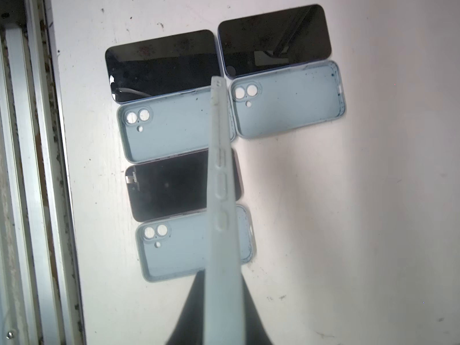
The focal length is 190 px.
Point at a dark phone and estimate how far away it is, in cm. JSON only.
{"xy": [166, 183], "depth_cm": 25.7}
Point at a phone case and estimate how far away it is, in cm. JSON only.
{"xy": [298, 98], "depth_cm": 26.5}
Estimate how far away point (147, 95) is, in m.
0.258
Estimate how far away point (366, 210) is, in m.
0.267
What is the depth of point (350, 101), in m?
0.268
